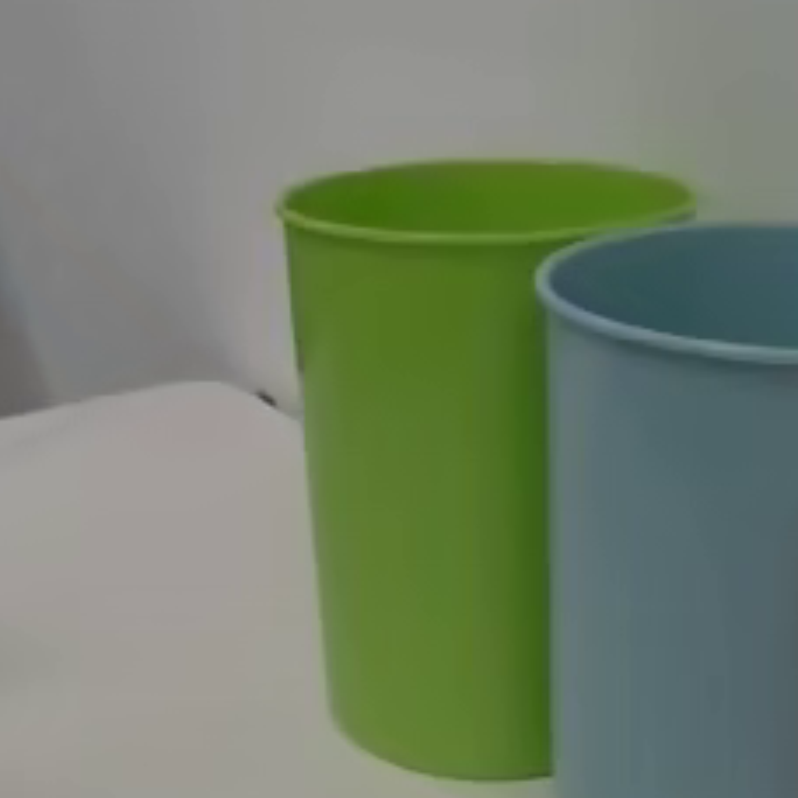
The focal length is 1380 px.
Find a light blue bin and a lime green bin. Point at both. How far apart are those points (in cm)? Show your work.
Light blue bin: at (761, 505), depth ≈ 35.4 cm
Lime green bin: at (418, 327), depth ≈ 47.9 cm
Gap across the image ≈ 11.4 cm
Depth gap = 47.9 - 35.4 = 12.5 cm
Total distance = sqrt(gap across the image^2 + depth gap^2) = sqrt(11.4^2 + 12.5^2) = 16.9 cm
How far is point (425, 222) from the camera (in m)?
0.606
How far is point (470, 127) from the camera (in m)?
0.699
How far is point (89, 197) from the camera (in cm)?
125.7
